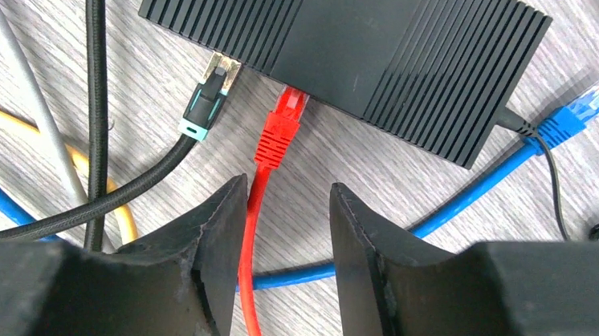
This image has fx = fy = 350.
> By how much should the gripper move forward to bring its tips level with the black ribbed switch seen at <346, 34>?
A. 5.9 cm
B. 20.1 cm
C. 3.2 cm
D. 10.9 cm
C.
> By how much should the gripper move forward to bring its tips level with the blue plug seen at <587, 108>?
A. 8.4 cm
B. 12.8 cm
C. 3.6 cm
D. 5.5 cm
C.
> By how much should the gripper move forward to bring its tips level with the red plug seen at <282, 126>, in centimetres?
1.4 cm
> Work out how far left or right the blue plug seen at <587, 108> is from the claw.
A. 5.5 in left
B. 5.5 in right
B.
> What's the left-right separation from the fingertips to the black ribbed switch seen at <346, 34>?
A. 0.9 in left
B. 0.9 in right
B.
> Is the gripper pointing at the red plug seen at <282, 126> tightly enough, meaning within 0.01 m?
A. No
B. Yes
A.
